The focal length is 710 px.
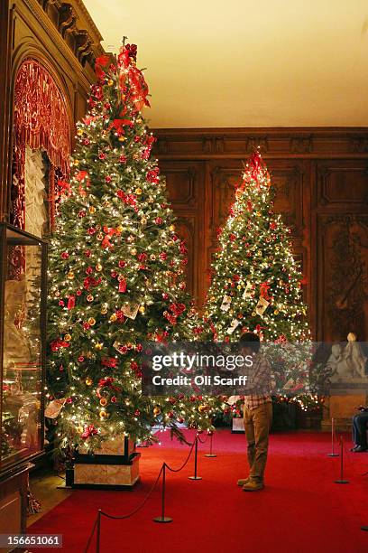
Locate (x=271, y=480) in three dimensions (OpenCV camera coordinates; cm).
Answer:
(90, 209, 730)

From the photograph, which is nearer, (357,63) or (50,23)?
(50,23)

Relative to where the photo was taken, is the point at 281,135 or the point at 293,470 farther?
the point at 281,135

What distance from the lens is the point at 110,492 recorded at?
21.5ft

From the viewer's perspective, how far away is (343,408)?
444 inches

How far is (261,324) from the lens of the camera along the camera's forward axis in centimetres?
1034

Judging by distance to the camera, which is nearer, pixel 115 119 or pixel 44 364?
pixel 44 364

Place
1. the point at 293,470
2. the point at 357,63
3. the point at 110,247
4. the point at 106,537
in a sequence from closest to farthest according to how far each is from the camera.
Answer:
1. the point at 106,537
2. the point at 110,247
3. the point at 293,470
4. the point at 357,63

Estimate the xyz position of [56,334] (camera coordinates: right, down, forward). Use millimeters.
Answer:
(-1135, 517, 6312)

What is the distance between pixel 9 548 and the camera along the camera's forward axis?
390 centimetres

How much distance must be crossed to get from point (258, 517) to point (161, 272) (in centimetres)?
229

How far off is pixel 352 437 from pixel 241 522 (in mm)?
5553

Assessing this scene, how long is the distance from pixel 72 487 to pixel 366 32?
6325 mm

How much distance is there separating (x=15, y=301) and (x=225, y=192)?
369 inches

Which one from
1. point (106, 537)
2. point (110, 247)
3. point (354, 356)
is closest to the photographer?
point (106, 537)

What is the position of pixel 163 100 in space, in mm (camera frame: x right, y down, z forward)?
(-330, -2856, 11555)

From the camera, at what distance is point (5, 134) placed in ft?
19.4

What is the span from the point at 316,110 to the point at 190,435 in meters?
5.71

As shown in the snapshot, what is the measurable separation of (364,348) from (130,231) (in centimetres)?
687

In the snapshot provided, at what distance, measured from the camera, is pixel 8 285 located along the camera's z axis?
368 centimetres

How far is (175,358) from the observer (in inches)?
261

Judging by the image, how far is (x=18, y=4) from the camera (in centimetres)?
639

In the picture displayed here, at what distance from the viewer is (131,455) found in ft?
22.3
